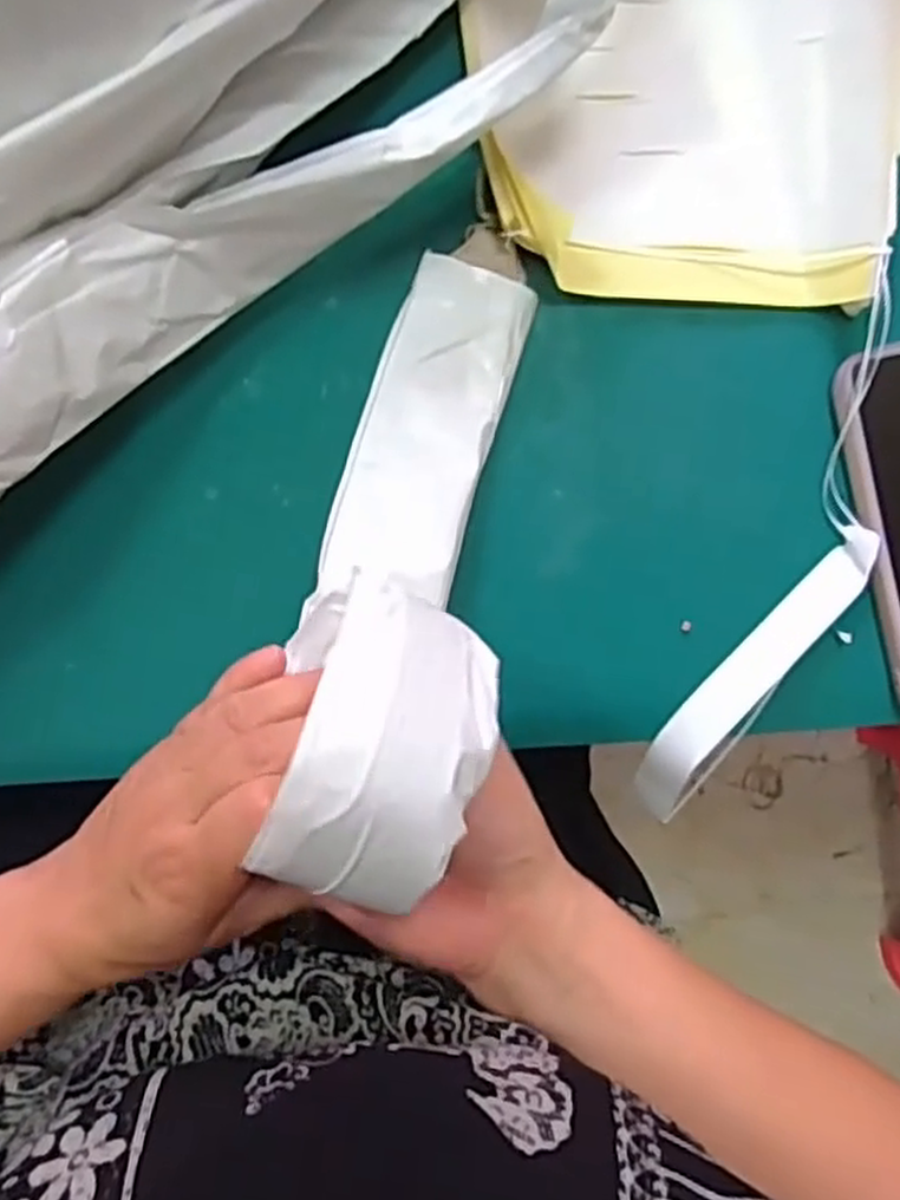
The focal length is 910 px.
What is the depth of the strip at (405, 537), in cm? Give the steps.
Edge pixels: (474, 268), (349, 904)
Real size ≈ 23.6 cm
Size in pixels = √((474 - 349)² + (904 - 268)²) = 648 px
Distance = focal length × real size / size in pixels = 910 × 23.6 / 648 = 33.1 cm
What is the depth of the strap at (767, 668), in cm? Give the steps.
Edge pixels: (872, 531), (644, 804)
Real size ≈ 15.7 cm
Size in pixels = √((872 - 644)² + (804 - 531)²) = 356 px
Distance = focal length × real size / size in pixels = 910 × 15.7 / 356 = 40.1 cm
